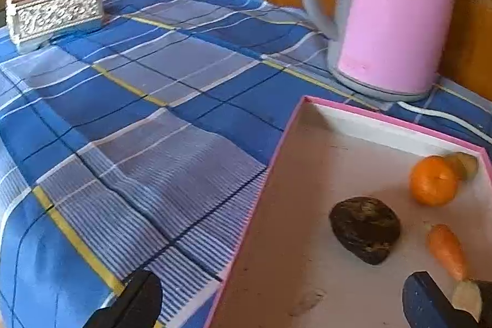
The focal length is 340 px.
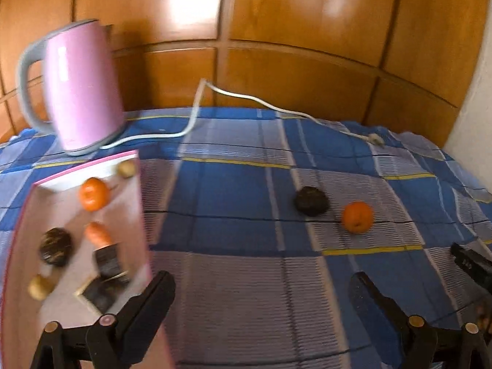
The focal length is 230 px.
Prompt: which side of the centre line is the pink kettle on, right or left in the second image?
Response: left

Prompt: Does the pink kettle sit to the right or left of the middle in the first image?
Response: right

